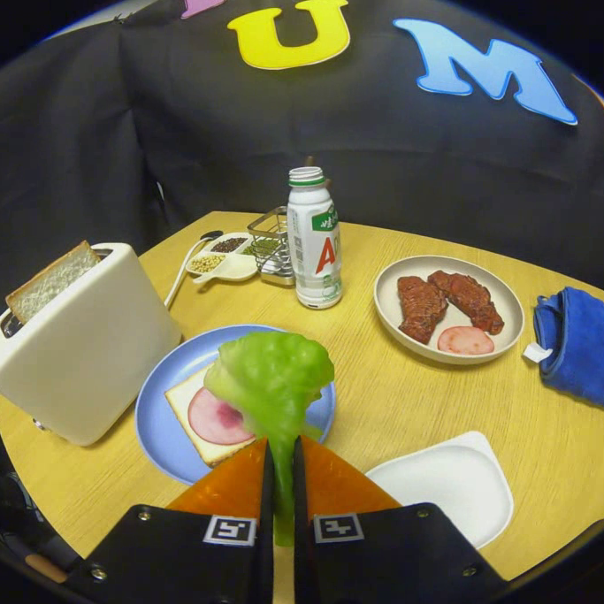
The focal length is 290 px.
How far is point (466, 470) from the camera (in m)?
0.169
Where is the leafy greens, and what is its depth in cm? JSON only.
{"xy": [270, 380], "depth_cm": 15.2}
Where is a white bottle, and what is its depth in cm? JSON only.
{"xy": [315, 236], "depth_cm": 30.5}
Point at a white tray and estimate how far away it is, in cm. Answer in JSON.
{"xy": [449, 483], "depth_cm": 16.6}
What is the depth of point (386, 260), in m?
0.456
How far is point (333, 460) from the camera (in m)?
0.110
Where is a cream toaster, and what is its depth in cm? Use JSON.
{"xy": [83, 345], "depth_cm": 22.4}
